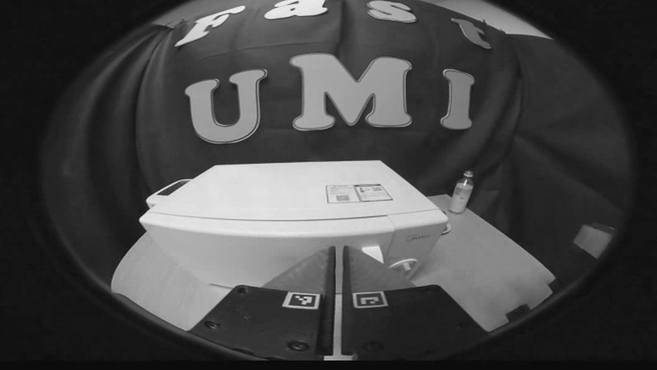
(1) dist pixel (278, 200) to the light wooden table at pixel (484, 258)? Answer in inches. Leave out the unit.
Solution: 20.1
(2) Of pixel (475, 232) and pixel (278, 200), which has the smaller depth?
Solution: pixel (278, 200)
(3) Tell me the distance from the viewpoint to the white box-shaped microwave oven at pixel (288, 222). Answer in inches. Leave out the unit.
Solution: 7.9
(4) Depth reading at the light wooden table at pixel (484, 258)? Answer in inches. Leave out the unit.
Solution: 13.8
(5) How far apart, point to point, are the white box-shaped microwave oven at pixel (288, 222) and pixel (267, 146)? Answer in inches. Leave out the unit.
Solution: 17.3
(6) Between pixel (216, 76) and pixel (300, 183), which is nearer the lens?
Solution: pixel (300, 183)
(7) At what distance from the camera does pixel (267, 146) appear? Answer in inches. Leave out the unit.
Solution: 22.7
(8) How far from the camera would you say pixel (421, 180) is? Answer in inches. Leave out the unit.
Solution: 24.7
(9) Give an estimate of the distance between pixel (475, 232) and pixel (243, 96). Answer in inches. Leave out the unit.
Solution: 33.3
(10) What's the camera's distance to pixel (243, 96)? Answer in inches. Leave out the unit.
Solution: 19.6
